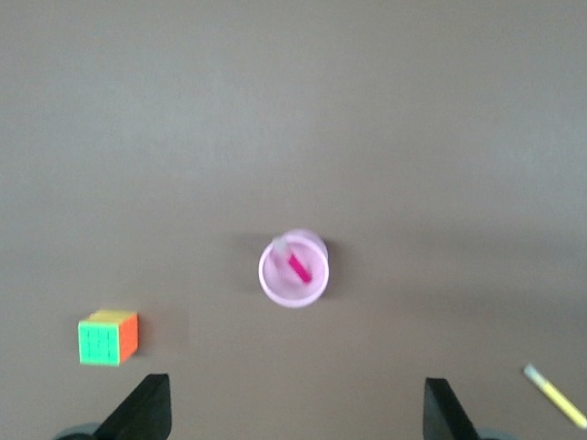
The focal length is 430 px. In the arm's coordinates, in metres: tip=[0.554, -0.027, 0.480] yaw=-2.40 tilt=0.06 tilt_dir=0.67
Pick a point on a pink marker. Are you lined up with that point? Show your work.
Pink marker: pixel (280, 245)
Where the gripper would land: (337, 255)
Offset right in the picture ≈ -0.070 m
Offset up in the picture ≈ 0.025 m
Picture right, in the arm's axes = (cos(yaw), sin(yaw)) = (cos(-2.40), sin(-2.40)) = (-0.737, -0.675)
Picture up, in the arm's axes = (-sin(yaw), cos(yaw)) = (0.675, -0.737)
Move = offset right × picture right + offset up × picture up = -0.070 × (-0.737, -0.675) + 0.025 × (0.675, -0.737) = (0.068, 0.029) m
Target = tip + move = (0.554, -0.027) + (0.068, 0.029) = (0.622, 0.002) m
Distance to move = √(0.068² + 0.029²) = 0.074 m
Lined up (within 0.02 m)? 0.074 ≥ 0.02, so no
